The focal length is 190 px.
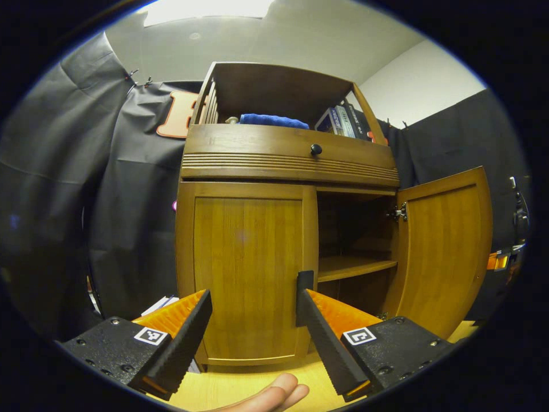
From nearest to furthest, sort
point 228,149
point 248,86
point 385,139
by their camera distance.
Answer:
point 228,149, point 385,139, point 248,86

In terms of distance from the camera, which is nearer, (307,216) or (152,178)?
(307,216)

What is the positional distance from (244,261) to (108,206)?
0.500m

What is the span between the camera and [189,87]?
2.259 feet

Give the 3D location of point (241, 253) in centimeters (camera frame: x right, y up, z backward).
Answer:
(-5.7, -9.4, -30.1)

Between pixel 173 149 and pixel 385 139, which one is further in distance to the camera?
pixel 173 149

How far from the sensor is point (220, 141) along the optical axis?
32.9 centimetres

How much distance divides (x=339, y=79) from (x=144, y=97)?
872 mm

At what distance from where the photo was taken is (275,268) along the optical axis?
311 millimetres

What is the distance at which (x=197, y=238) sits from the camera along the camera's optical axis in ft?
0.940

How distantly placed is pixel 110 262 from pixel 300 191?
0.615m

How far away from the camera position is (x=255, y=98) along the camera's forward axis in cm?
64.0

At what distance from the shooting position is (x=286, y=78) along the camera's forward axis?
0.528 m

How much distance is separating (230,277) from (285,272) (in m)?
0.101

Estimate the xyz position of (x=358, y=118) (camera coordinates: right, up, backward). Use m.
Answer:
(0.310, 0.354, -0.541)

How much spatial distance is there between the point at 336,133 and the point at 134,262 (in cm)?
85.5

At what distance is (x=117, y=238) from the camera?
0.418m

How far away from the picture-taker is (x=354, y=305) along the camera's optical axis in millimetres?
552

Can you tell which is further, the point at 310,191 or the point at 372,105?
the point at 372,105

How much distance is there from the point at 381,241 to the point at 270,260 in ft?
1.150

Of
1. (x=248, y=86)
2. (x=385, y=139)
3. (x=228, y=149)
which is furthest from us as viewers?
(x=248, y=86)

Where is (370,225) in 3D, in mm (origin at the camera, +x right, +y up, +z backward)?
(300, -65, -509)

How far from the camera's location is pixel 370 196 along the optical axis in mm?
423
